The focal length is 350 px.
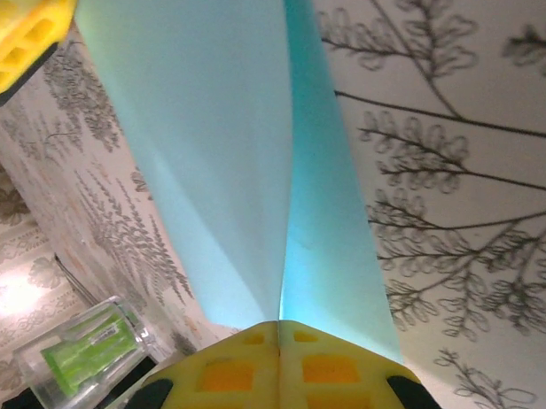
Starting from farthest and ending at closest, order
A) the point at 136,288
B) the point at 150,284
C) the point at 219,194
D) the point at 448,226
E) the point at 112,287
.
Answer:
the point at 112,287 → the point at 136,288 → the point at 150,284 → the point at 219,194 → the point at 448,226

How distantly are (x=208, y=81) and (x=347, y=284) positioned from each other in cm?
6.2

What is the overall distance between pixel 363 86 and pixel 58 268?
29.11 inches

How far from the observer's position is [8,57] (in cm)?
10.7

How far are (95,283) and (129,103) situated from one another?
0.36 metres

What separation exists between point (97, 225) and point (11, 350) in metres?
0.56

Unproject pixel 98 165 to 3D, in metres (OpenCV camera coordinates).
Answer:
(-0.093, -0.021, 0.184)

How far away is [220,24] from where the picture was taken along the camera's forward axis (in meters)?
0.07

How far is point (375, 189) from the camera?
68 mm

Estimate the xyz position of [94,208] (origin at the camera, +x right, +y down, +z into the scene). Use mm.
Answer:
(-122, 3, 236)

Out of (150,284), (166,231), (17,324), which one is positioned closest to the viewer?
(166,231)

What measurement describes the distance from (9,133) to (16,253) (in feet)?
1.19

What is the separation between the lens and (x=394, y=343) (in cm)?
8.6

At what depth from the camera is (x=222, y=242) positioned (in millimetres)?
124

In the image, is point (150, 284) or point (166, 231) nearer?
point (166, 231)

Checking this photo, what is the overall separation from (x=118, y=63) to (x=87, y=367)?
299 millimetres

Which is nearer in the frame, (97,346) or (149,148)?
(149,148)

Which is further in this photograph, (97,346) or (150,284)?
(97,346)

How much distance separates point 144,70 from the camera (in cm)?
10.5

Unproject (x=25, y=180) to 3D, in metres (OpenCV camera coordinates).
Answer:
(-0.298, -0.029, 0.413)

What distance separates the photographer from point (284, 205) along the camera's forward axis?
0.294 feet

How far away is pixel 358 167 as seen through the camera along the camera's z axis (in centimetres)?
6.8

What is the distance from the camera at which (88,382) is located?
0.31 metres
